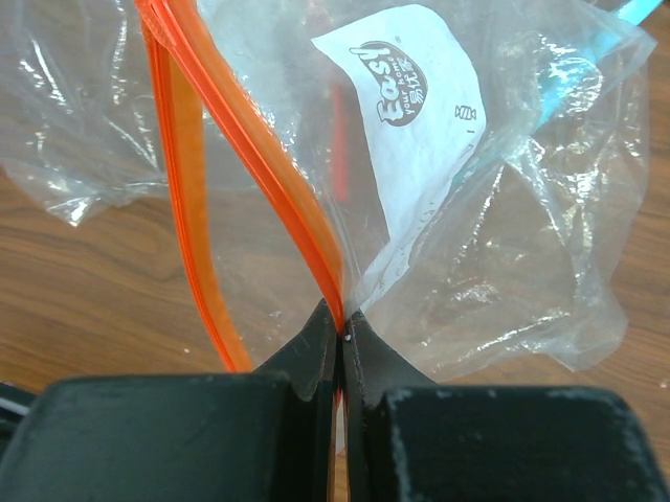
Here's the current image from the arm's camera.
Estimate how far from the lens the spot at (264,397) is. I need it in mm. 33
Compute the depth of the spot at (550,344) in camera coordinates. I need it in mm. 303
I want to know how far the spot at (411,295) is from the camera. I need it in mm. 295
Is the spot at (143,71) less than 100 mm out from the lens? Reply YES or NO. NO.
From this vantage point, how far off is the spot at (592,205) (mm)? 274
